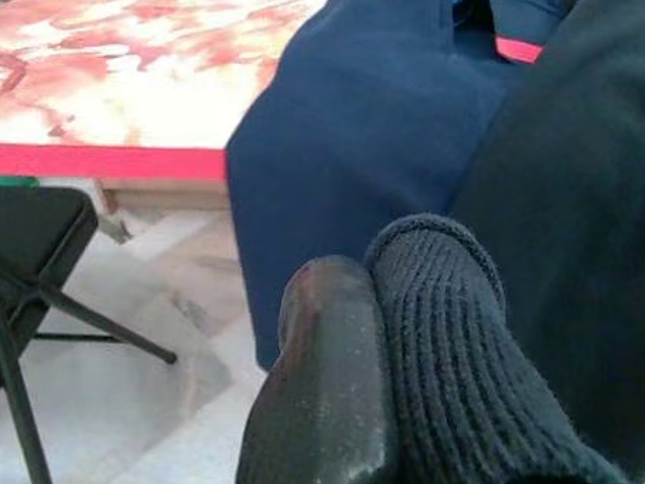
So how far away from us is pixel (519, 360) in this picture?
Depth: 62 mm.

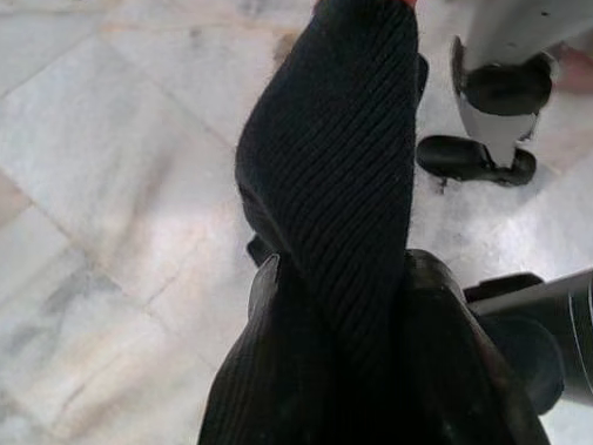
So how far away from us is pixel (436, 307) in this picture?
Depth: 61 mm.

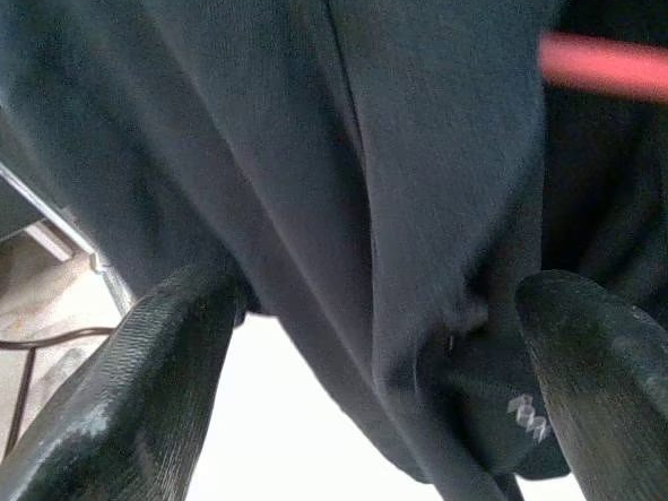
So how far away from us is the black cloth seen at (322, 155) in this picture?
Depth: 91 mm.

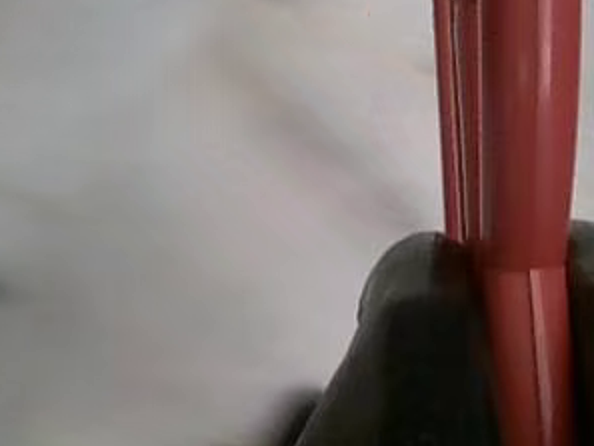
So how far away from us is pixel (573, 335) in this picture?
Depth: 69 mm.

